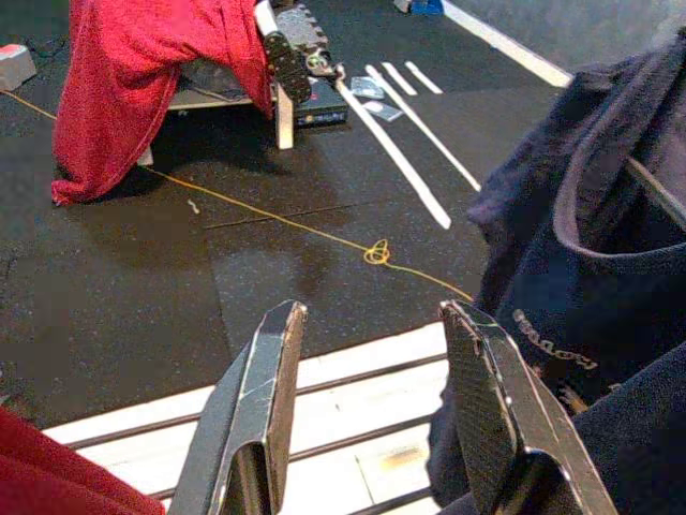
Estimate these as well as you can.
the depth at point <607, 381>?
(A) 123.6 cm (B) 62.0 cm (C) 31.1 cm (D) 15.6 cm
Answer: (C) 31.1 cm
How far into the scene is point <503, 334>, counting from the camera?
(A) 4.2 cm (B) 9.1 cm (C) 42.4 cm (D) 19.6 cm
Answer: (B) 9.1 cm
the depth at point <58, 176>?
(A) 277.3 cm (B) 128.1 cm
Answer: (B) 128.1 cm
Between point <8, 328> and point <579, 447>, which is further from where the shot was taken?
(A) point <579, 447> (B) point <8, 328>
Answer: (B) point <8, 328>
